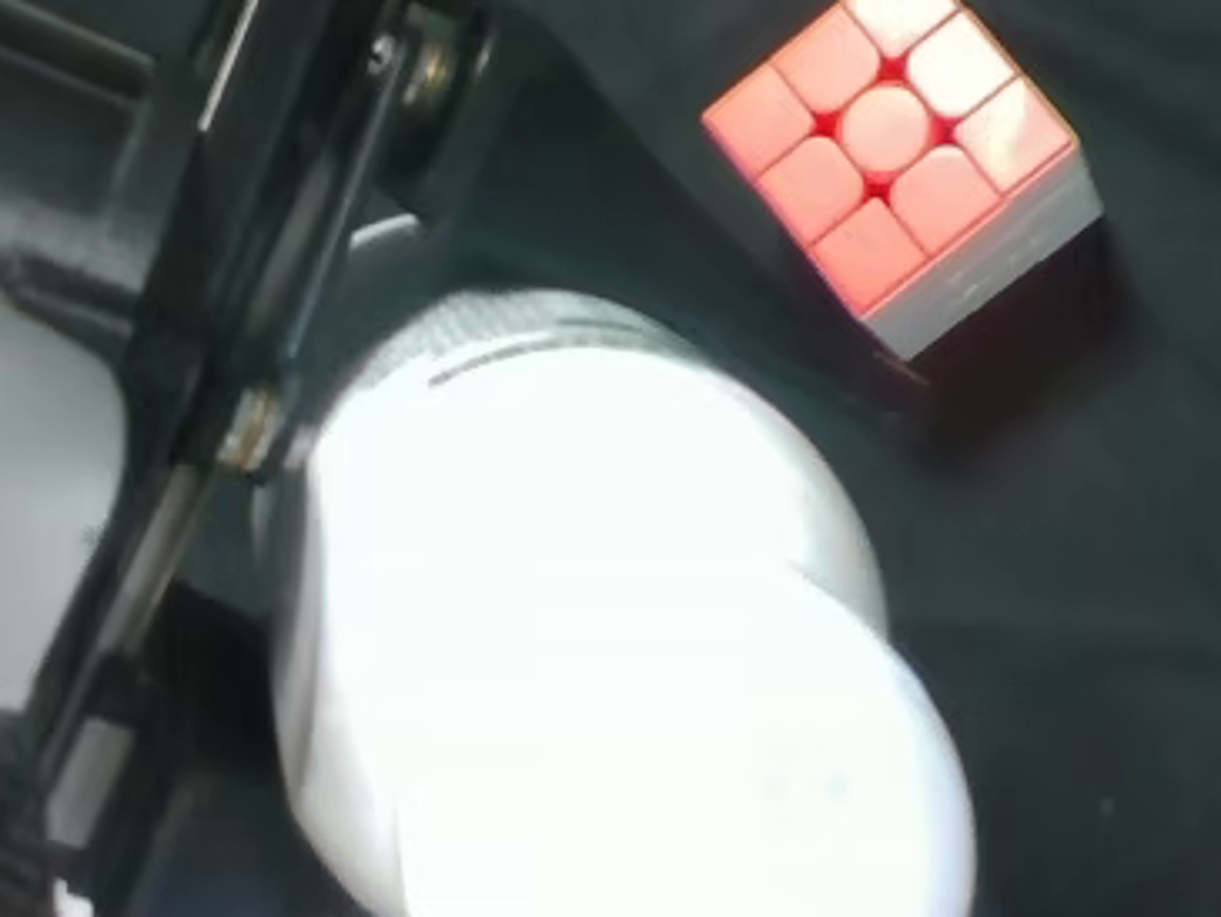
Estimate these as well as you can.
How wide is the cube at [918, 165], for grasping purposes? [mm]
56 millimetres, roughly.
